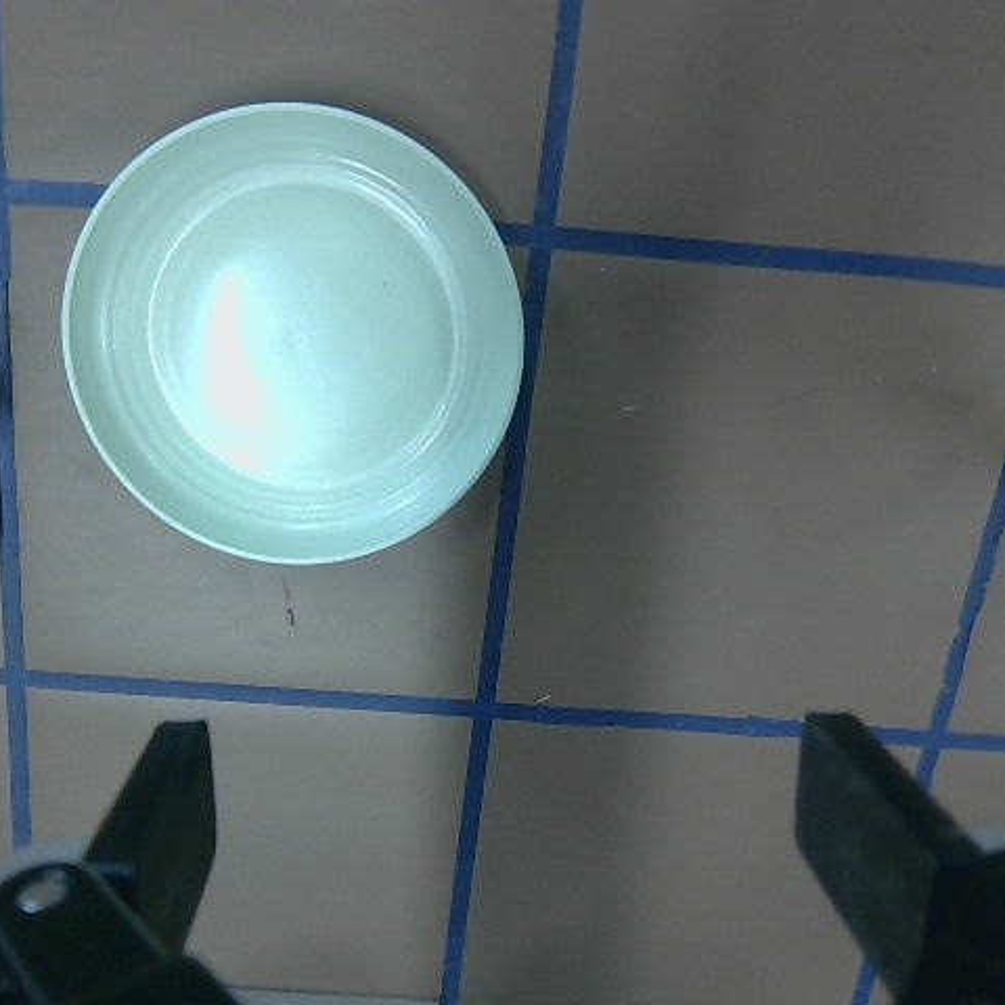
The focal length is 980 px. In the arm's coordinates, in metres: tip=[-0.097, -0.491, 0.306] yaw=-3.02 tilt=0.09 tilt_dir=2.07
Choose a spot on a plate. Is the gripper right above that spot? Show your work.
Plate: at (294, 319)
Going straight down, the gripper lands at: (450, 396)
Error right in the picture ≈ -0.069 m
Error up in the picture ≈ 0.036 m
Picture right, in the arm's axes = (cos(yaw), sin(yaw)) = (cos(-3.02), sin(-3.02)) = (-0.993, -0.121)
Picture up, in the arm's axes = (-sin(yaw), cos(yaw)) = (0.121, -0.993)
Move = error right × picture right + error up × picture up = -0.069 × (-0.993, -0.121) + 0.036 × (0.121, -0.993) = (0.073, -0.027) m
Target = tip + move = (-0.097, -0.491) + (0.073, -0.027) = (-0.024, -0.518) m
Length of the move = √(0.073² + (-0.027)²) = 0.078 m
Lined up (within 0.02 m)? 0.078 ≥ 0.02, so no
